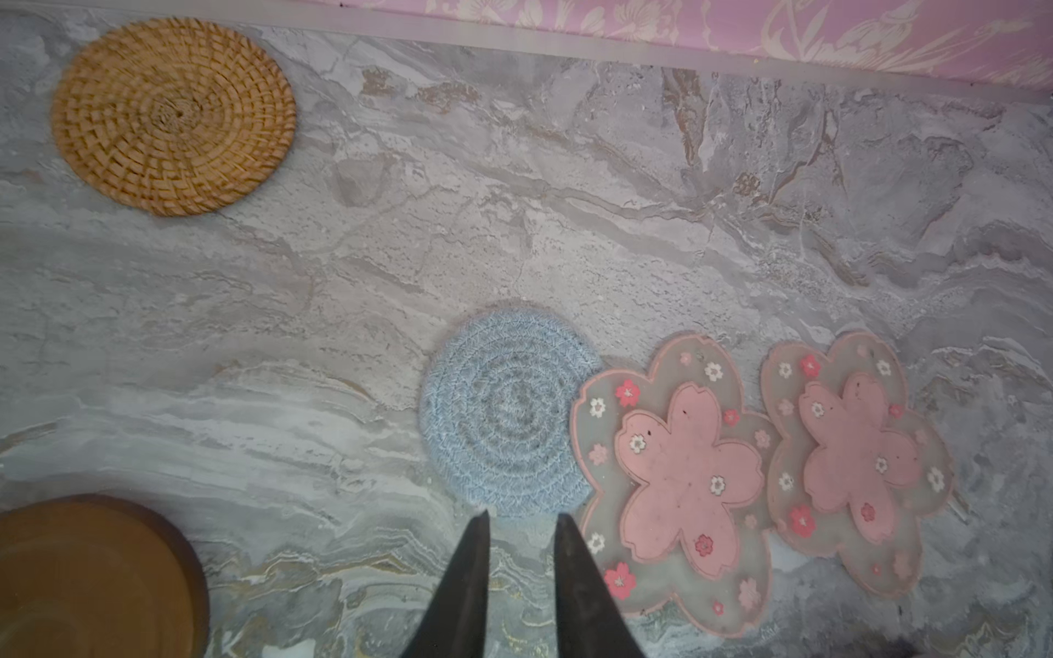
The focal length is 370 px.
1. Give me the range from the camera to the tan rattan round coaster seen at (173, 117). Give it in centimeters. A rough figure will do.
19 centimeters
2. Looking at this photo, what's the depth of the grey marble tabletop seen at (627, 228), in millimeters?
241 millimeters
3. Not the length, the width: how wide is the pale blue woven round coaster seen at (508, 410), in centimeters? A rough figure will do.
8 centimeters
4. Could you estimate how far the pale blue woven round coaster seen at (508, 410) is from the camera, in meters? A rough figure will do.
0.20 meters
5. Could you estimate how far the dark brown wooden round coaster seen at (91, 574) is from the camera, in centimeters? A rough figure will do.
15 centimeters
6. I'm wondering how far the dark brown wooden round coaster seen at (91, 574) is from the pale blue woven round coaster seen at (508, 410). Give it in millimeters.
182 millimeters
